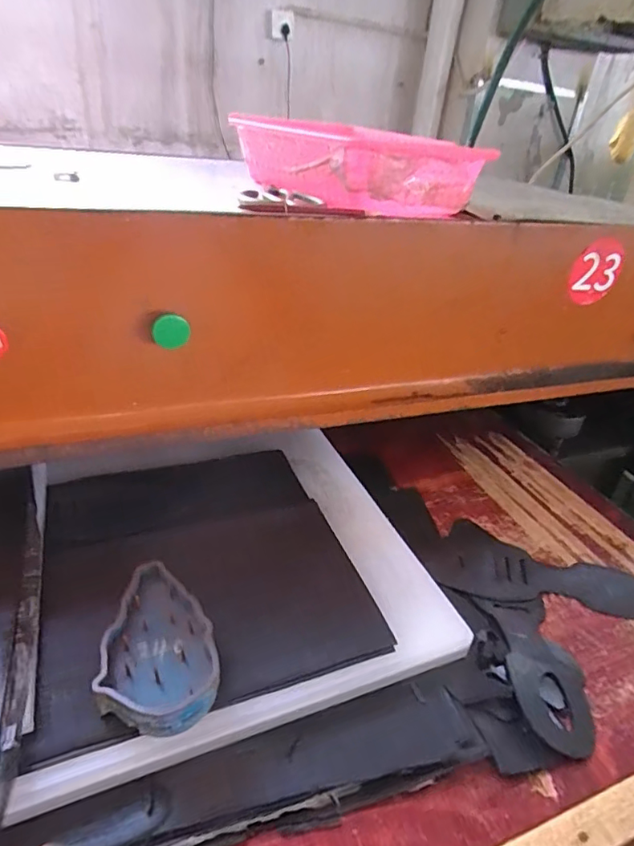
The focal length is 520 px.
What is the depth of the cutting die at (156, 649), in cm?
46.3
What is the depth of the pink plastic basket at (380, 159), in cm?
70.1
